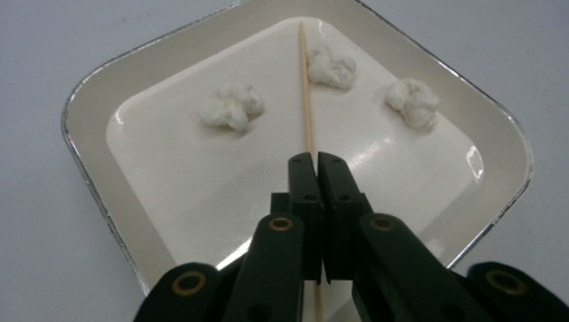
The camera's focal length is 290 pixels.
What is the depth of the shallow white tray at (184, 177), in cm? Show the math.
True size ≈ 17.4 cm
Edge pixels: (75, 155), (512, 119)
Apparent size = √((512 - 75)² + (155 - 119)²) = 438 px
Depth = focal length · true size / apparent size = 290 · 17.4 / 438 = 11.5 cm
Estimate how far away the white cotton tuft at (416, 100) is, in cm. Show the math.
True size ≈ 1.6 cm
Edge pixels: (402, 114), (429, 89)
Apparent size = √((429 - 402)² + (114 - 89)²) = 37 px
Depth = focal length · true size / apparent size = 290 · 1.6 / 37 = 12.5 cm
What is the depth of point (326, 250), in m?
0.081
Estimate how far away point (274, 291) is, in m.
0.051
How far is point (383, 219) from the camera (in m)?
0.071
